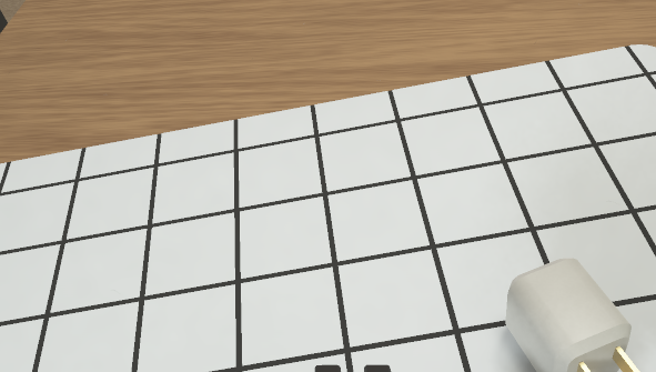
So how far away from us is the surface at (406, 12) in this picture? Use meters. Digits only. 0.397
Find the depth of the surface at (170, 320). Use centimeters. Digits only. 26.7
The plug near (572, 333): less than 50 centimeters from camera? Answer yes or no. yes
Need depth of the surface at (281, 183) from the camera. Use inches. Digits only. 12.3
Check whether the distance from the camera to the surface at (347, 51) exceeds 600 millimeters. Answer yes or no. no
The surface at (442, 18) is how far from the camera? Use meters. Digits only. 0.387
